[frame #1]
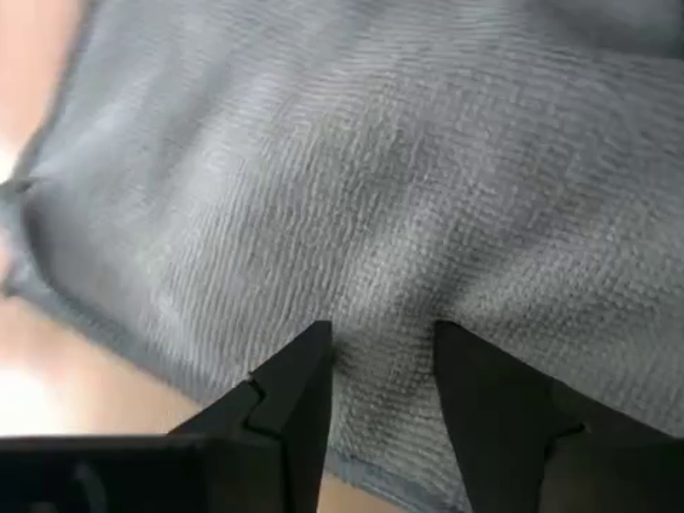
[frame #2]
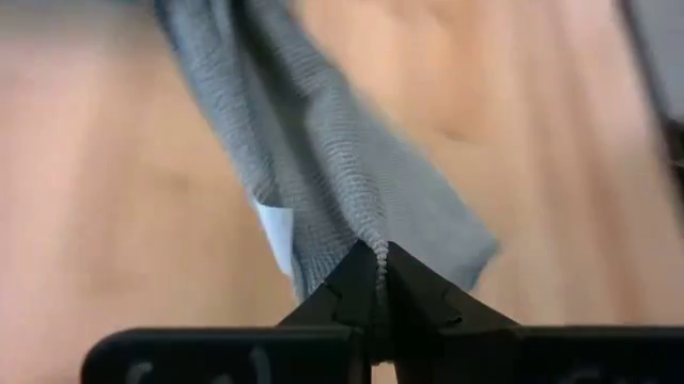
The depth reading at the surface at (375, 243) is 9.8 cm.
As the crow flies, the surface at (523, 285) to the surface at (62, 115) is 37.4 cm.
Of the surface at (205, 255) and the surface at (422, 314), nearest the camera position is the surface at (422, 314).
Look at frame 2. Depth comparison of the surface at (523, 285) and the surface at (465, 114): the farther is the surface at (465, 114).
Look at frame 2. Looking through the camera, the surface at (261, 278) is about 24.1 cm away.
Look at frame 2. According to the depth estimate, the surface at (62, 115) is 25.6 cm from the camera.
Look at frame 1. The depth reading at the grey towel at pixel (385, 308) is 10.2 cm.
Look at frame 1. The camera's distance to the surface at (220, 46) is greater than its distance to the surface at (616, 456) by 7.7 cm.
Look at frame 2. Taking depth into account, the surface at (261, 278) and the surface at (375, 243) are 16.4 cm apart.
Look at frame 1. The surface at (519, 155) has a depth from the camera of 9.5 cm.
